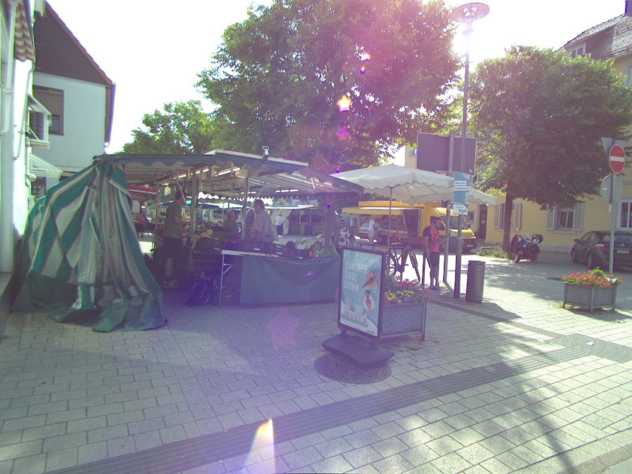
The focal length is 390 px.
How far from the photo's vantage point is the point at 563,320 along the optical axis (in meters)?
6.37

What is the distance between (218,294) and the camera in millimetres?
6228

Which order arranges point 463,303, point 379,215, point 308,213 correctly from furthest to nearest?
point 308,213
point 379,215
point 463,303

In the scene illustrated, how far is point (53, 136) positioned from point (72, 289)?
13.3 m

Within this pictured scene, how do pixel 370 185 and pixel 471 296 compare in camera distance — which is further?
pixel 471 296

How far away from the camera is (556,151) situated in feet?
53.2

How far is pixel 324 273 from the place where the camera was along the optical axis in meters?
6.81

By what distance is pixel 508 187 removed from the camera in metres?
18.3

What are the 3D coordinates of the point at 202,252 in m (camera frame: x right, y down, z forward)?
(-2.30, 0.31, 7.88)

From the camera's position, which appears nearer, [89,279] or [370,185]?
[89,279]

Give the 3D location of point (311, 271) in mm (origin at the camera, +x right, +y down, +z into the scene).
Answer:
(-74, 583, 6749)

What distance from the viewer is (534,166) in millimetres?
17135

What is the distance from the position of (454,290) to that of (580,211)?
61.5 feet

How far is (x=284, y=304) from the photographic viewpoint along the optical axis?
6.47m

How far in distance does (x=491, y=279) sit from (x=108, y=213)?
33.2 feet

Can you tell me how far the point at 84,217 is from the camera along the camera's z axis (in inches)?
194

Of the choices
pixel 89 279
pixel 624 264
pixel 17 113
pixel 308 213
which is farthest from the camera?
pixel 308 213

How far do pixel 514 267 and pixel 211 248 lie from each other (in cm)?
1244

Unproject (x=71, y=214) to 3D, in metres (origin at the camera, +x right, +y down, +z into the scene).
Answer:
(-3.37, -0.30, 5.38)

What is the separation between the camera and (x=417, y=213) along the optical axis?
74.0 feet

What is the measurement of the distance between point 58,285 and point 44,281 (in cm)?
17

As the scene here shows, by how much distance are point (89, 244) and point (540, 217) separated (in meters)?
25.8

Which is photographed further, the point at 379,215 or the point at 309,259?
the point at 379,215
